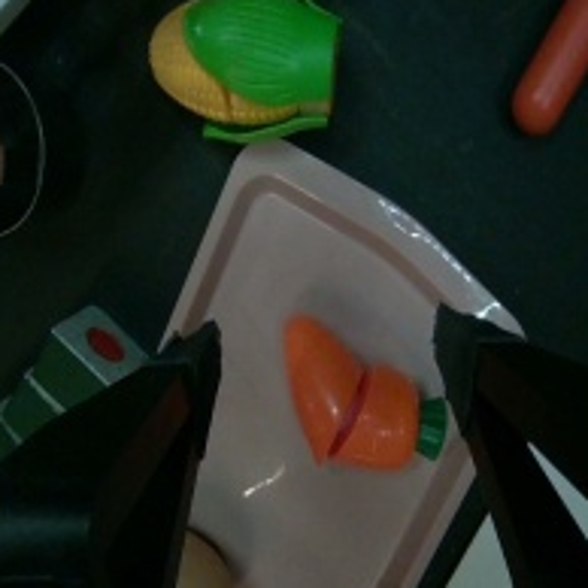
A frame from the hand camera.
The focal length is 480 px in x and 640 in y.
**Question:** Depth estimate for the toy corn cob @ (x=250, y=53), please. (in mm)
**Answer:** 193 millimeters.

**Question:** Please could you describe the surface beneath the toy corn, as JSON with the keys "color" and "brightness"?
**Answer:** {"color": "blackish green", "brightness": "dark"}

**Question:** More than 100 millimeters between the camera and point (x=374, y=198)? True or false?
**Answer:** true

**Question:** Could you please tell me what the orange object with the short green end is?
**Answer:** It is a toy carrot with a cut line across its middle.

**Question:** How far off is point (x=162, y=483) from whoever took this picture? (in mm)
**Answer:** The camera is 115 millimeters from point (x=162, y=483).

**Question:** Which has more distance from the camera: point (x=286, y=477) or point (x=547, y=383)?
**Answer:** Point (x=286, y=477) is farther.

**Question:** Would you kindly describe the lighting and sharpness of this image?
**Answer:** Dimly lit and slightly blurry

